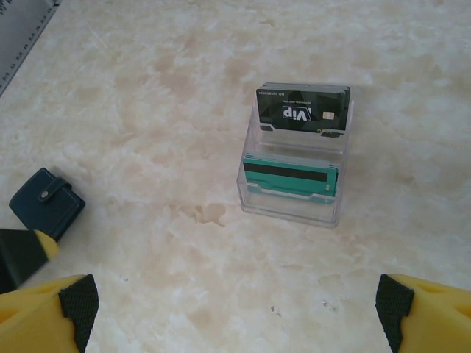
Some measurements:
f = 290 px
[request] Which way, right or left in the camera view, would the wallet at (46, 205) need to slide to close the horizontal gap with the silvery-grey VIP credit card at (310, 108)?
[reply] right
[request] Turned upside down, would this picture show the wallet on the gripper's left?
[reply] no
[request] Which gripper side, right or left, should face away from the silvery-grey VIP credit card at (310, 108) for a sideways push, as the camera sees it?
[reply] left
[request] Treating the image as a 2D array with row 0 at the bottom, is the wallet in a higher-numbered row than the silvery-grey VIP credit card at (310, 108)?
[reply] no
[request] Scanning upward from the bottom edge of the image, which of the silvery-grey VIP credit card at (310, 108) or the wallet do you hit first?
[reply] the wallet
